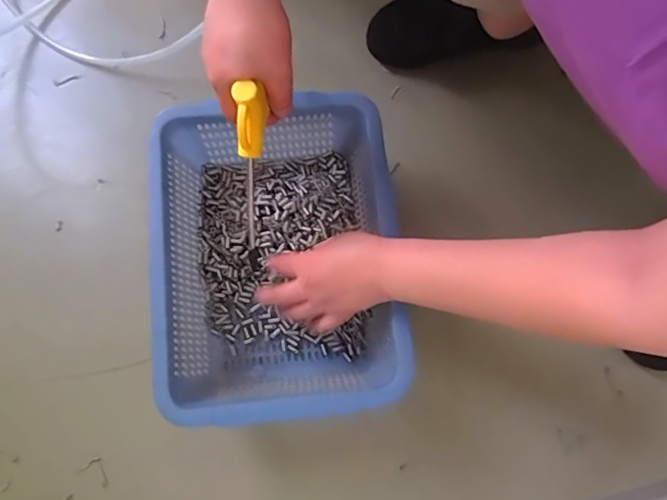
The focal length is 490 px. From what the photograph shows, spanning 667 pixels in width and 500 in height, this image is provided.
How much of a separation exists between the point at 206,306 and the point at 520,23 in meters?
0.453

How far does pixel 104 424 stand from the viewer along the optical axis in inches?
20.07

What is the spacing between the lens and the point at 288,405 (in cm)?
42.7

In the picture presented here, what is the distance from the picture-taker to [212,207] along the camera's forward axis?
54.6 cm

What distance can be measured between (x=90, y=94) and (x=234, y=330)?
0.343m

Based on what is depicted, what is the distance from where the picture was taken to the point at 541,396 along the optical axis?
53.4 centimetres

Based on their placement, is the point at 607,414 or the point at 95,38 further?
the point at 95,38

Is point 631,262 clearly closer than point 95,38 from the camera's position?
Yes

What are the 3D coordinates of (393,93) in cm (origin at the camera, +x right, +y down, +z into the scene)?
(7.3, -19.3, 60.5)

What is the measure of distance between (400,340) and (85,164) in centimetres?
42.4

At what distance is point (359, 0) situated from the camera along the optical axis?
634 millimetres

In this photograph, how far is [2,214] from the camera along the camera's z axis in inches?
22.05

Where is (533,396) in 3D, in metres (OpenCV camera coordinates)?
(0.216, 0.159, 0.534)

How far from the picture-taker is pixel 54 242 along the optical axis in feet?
1.817

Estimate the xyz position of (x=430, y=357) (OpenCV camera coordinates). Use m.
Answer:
(0.107, 0.118, 0.540)

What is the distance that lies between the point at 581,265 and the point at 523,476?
31.6 centimetres

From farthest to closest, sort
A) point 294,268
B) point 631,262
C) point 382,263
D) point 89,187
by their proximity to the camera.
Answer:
point 89,187
point 294,268
point 382,263
point 631,262

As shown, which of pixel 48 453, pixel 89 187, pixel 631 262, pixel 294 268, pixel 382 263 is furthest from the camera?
pixel 89 187

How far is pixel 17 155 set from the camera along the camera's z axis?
0.573m

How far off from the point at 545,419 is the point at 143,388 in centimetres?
43.0

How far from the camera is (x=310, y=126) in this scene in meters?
0.526

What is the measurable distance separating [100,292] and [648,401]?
1.981 feet

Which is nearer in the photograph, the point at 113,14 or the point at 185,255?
the point at 185,255
